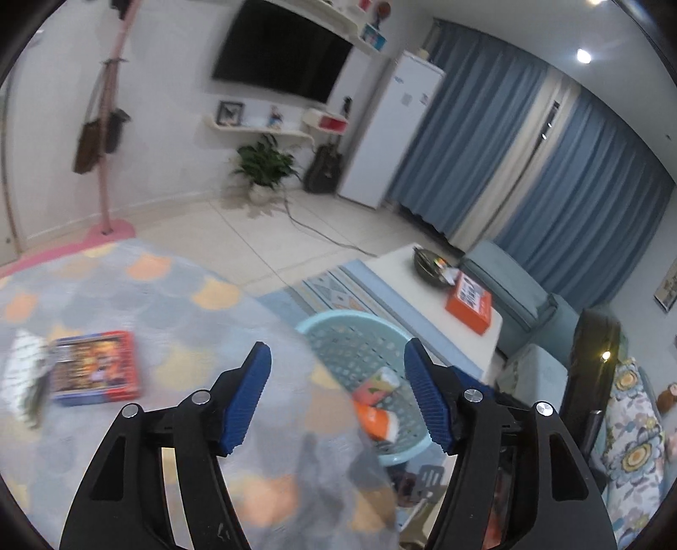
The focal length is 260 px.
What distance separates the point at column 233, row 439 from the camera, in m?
~0.066 metres.

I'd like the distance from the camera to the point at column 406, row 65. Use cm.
~170.9 centimetres.

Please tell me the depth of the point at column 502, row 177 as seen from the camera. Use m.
~2.019 metres.

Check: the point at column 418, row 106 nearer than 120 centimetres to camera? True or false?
False.

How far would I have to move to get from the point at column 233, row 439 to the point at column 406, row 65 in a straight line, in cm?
~267.9 centimetres.

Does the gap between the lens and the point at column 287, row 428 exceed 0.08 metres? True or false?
True.

